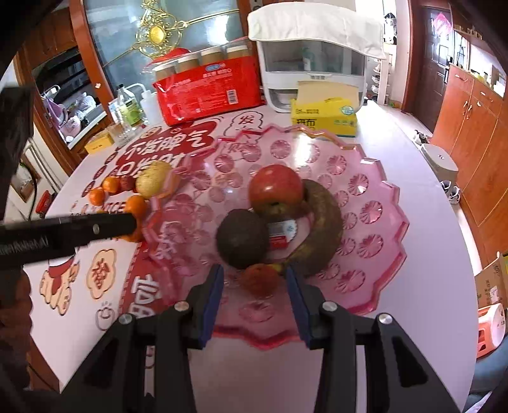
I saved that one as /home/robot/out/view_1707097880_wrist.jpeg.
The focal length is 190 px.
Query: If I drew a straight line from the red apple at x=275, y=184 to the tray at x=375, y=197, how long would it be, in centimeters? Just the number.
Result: 11.5
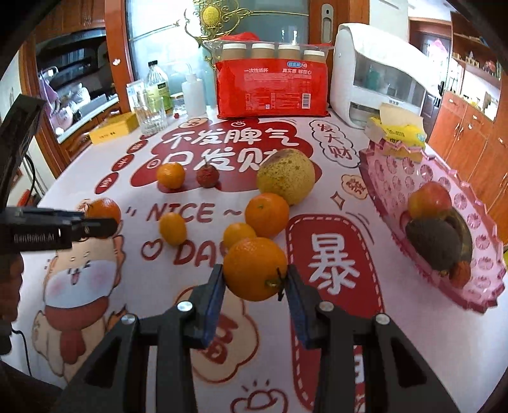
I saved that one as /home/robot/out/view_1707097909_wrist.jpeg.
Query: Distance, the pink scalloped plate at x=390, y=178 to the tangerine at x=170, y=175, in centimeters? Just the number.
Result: 31.0
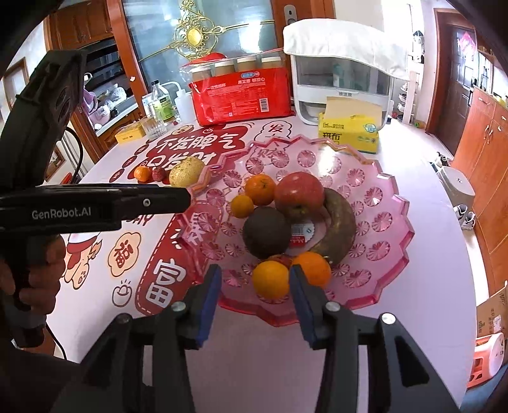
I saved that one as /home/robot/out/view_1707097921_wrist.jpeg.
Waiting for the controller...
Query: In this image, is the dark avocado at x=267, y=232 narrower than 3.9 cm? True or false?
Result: false
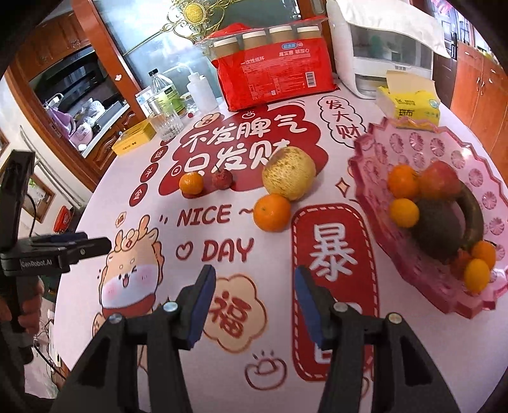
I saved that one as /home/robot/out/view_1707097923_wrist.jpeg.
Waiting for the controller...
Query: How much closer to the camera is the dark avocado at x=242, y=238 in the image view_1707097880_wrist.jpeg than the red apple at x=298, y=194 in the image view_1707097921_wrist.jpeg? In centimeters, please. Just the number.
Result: 4.5
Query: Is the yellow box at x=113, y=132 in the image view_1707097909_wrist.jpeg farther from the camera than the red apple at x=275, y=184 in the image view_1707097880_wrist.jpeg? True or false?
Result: true
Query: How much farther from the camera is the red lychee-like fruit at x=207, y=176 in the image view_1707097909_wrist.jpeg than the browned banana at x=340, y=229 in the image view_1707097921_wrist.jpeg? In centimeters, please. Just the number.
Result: 4.6
